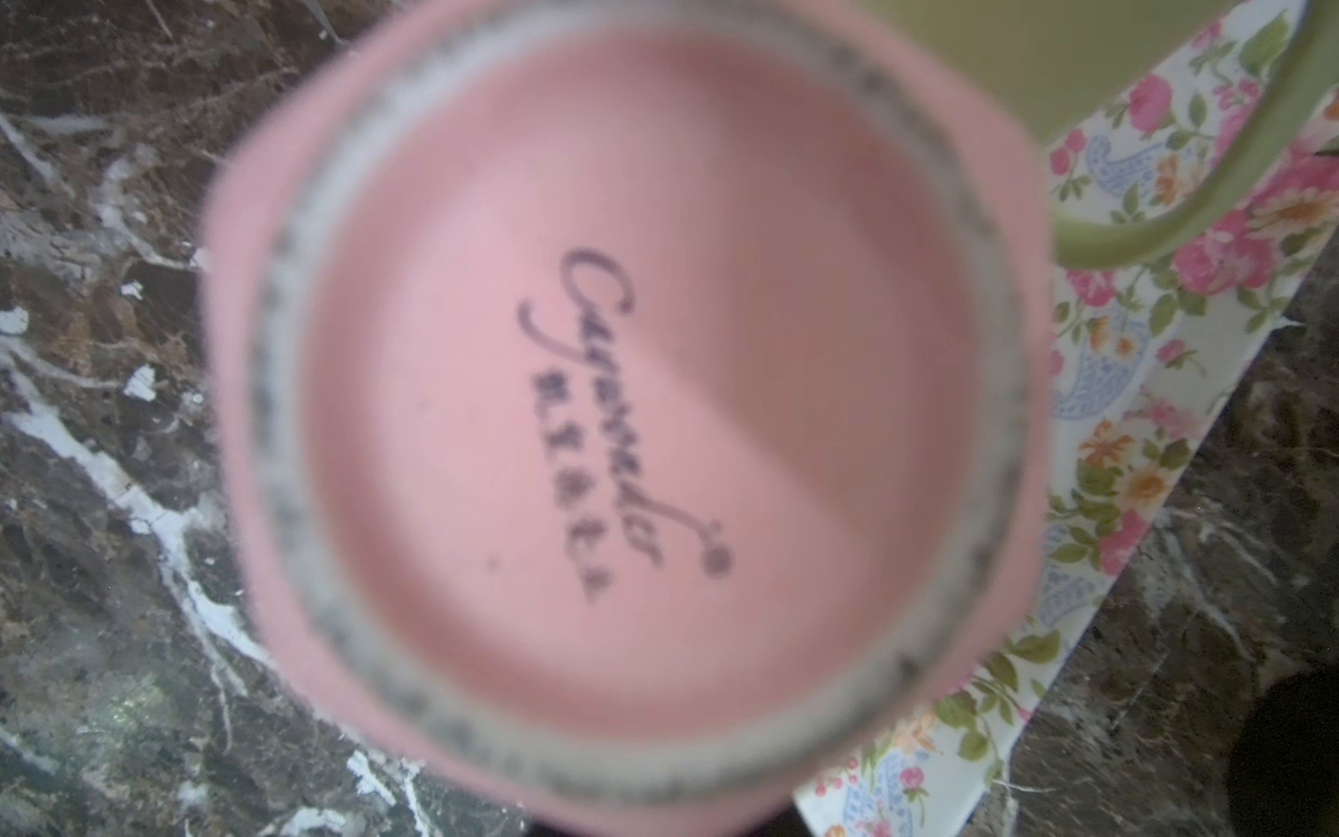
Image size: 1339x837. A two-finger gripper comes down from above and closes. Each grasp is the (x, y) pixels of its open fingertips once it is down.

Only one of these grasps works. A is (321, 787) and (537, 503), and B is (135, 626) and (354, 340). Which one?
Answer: A

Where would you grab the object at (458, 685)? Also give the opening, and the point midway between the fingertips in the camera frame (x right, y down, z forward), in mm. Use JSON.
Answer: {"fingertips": [[414, 785], [543, 571]], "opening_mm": 26, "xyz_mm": [-21, 27, 52]}

